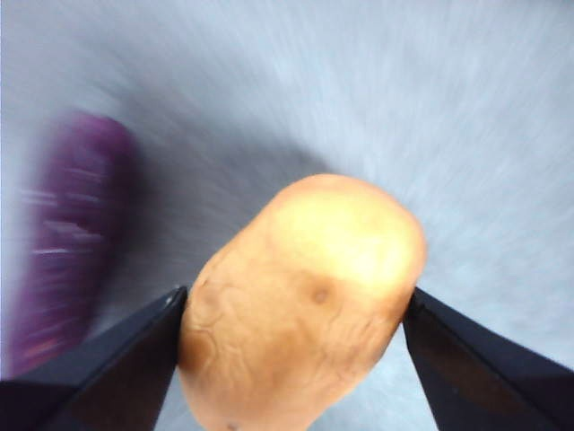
(1) I'd like to know how much farther the point at x=376, y=382 is than the point at x=529, y=346 from where the camera is. Use mm.
Solution: 97 mm
(2) distance from camera to the point at x=108, y=91, in mm?
Solution: 210 mm
(3) 100 mm: is the point at x=473, y=83 farther than that from the camera? (yes/no)
Solution: Yes
(4) If you measured from the camera, how much farther would the point at x=547, y=219 be than the point at x=30, y=408, in mm?
Solution: 110 mm
